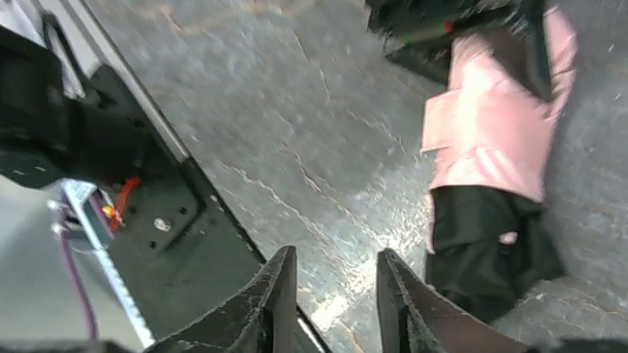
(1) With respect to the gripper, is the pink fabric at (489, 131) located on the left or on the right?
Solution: Right
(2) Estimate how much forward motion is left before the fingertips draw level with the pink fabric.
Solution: 89 millimeters
